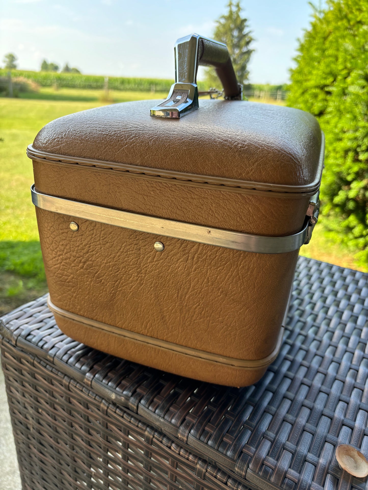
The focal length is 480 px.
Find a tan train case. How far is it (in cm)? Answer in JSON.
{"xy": [177, 223], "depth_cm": 38.4}
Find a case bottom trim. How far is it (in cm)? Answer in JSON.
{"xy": [167, 344], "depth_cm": 43.1}
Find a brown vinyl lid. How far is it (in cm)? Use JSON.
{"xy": [195, 141], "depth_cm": 37.2}
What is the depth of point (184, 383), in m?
0.466
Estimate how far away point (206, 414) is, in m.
0.431
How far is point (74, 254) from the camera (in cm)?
43.3
